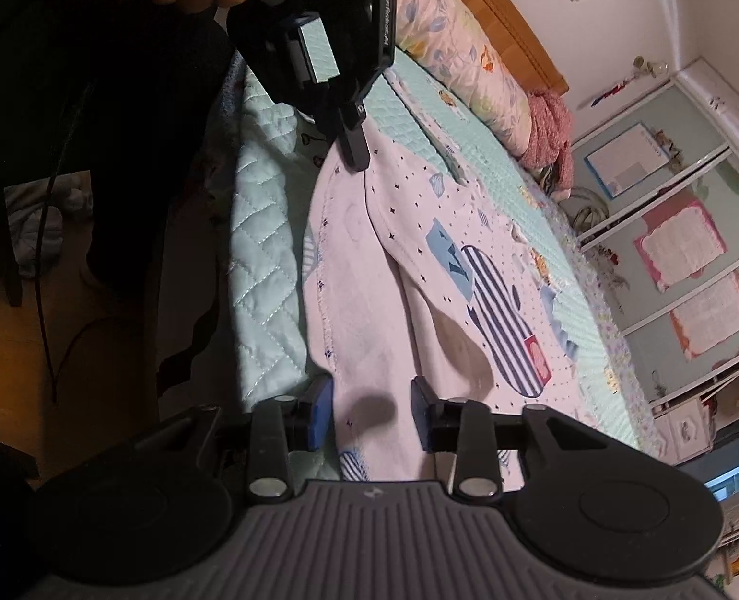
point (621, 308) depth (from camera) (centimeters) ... 201.8
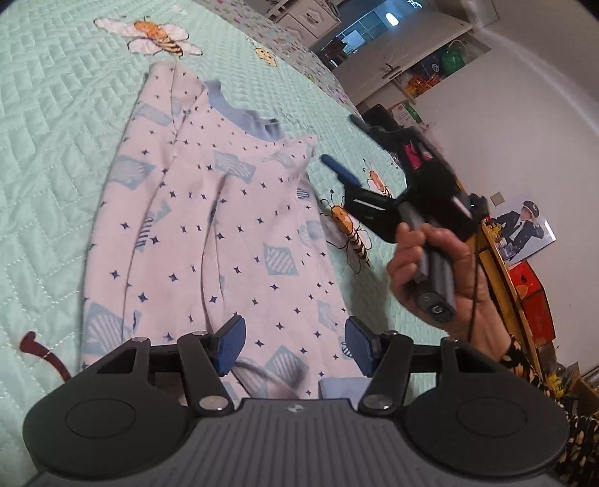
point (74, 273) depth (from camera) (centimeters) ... 10.5
